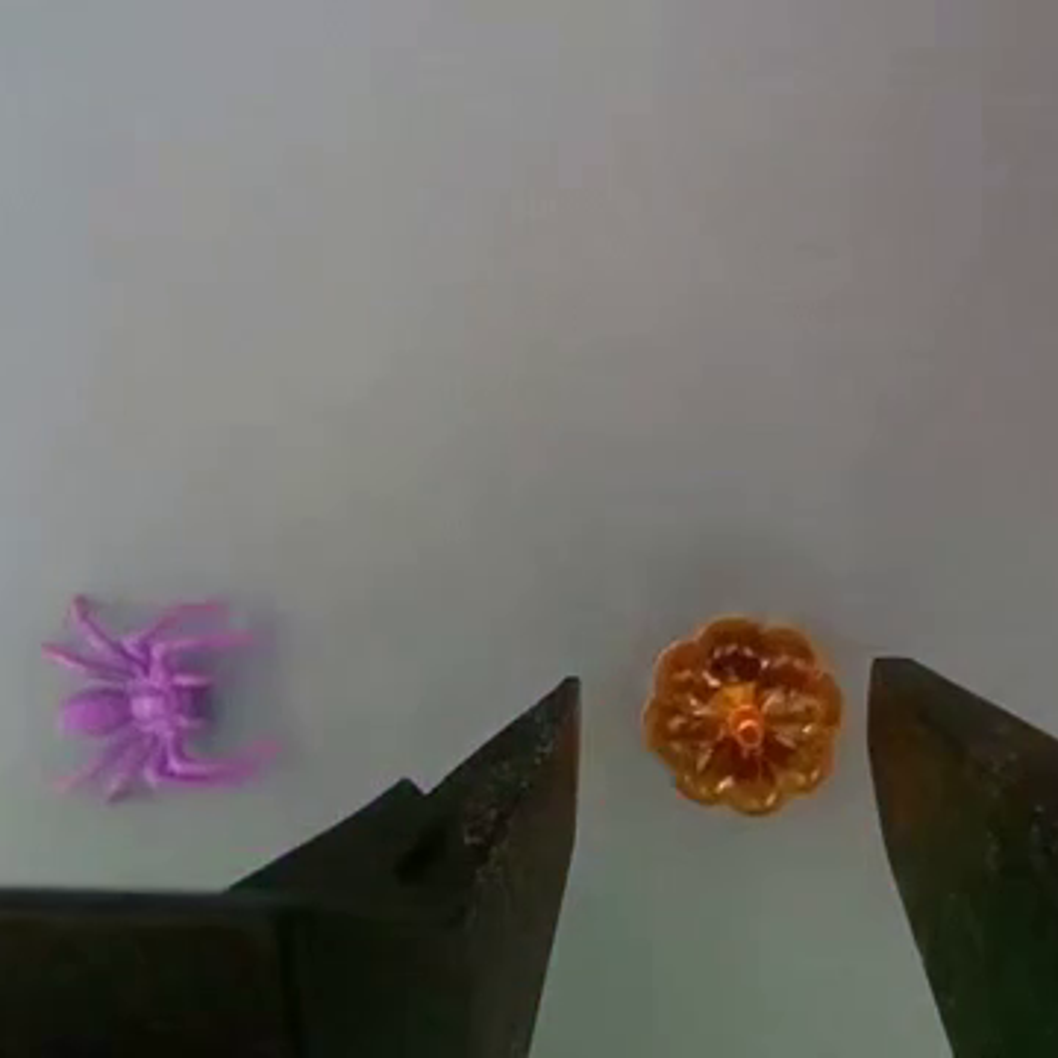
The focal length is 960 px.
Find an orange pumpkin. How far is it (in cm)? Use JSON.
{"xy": [739, 709], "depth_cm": 11.4}
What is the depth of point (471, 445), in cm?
12.2
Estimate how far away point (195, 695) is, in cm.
12.5
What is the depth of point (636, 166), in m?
0.119
